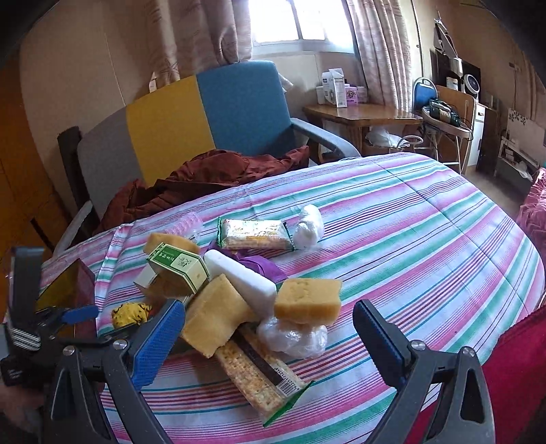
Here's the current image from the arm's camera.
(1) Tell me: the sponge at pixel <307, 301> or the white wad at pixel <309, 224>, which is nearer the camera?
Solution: sponge
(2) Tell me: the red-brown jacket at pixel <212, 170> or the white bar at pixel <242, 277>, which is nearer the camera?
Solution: white bar
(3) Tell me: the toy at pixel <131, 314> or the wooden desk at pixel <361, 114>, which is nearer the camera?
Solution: toy
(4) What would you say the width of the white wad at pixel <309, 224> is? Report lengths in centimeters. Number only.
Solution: 4.0
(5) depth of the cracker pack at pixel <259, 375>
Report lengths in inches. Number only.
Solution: 6.4
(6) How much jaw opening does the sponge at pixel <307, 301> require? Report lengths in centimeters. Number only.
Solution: 5.8
